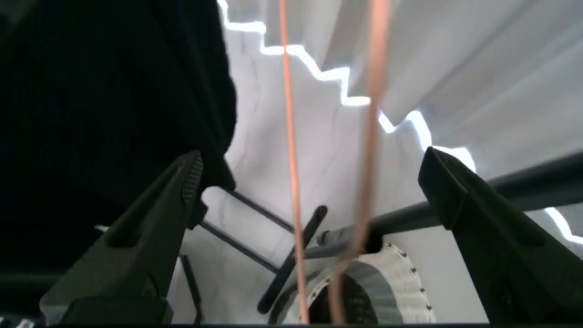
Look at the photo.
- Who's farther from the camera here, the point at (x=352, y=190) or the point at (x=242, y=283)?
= point at (x=352, y=190)
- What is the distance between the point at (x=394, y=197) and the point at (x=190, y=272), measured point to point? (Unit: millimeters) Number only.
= 818
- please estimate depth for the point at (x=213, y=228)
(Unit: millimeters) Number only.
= 1027
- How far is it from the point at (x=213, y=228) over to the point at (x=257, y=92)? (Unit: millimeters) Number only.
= 555
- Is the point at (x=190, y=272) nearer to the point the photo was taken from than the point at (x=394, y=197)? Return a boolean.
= true
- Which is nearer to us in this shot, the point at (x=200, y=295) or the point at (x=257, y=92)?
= point at (x=200, y=295)
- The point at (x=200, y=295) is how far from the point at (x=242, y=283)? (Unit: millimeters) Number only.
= 148
